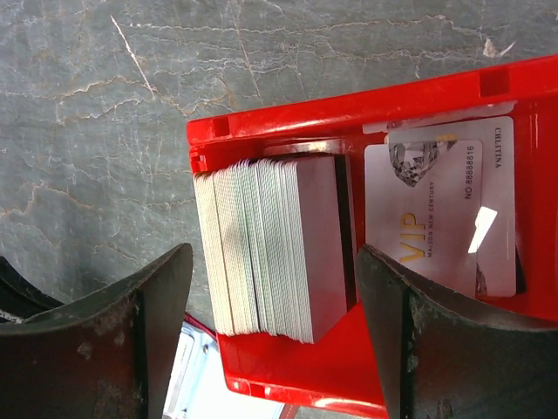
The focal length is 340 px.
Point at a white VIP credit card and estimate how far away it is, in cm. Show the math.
Position in the image: (423, 185)
Edge pixels: (366, 213), (475, 218)
Span in the image = sqrt((475 - 366)^2 + (218 - 213)^2) = 109 px
True span: about 5.2 cm
Depth = focal length * true span / span in the image = 340 * 5.2 / 109 = 16.2 cm
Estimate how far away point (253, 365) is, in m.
0.16
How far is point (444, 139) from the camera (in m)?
0.16
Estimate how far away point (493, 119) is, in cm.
15.3
